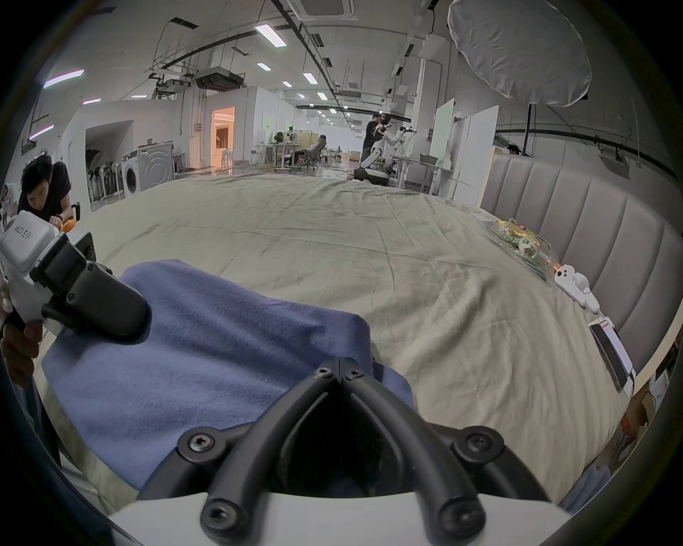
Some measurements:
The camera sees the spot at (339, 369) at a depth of 8.8 centimeters.
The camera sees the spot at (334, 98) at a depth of 547.6 centimeters.
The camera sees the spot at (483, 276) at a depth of 28.5 centimeters.
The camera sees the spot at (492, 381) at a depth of 13.0 centimeters.
